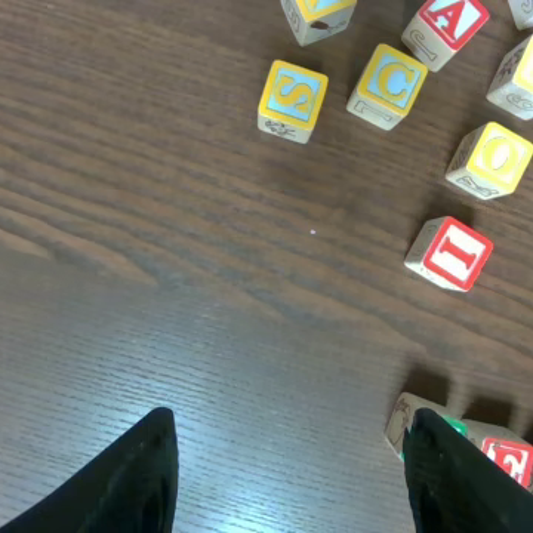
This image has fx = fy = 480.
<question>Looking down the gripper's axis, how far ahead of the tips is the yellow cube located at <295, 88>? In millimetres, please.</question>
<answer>189 mm</answer>
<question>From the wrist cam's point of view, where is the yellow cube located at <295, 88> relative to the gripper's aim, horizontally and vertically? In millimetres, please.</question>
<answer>4 mm right, then 46 mm up</answer>
